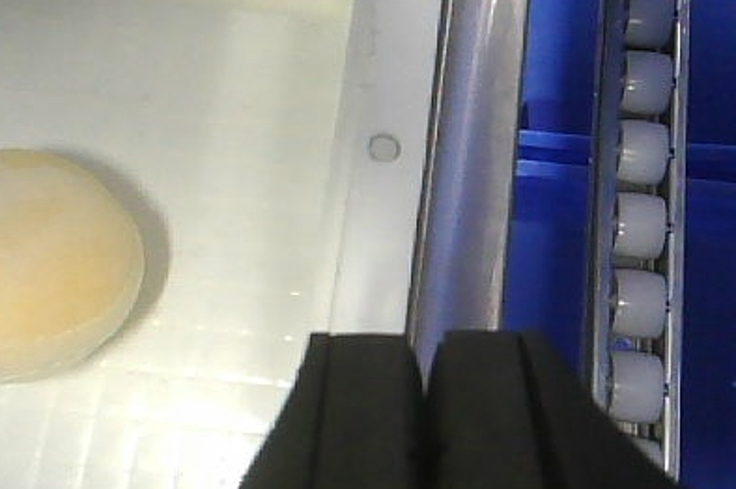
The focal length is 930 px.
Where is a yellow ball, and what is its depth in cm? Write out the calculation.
Pixel: (17, 264)
Edges: (32, 150), (32, 381)
Size in pixels = 381 - 150 = 231 px
Physical size ≈ 8.8 cm
Depth = focal length * physical size / size in pixels = 930 * 8.8 / 231 = 35.4 cm
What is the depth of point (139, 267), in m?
0.366
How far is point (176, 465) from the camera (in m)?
0.357
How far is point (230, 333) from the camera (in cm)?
37.5
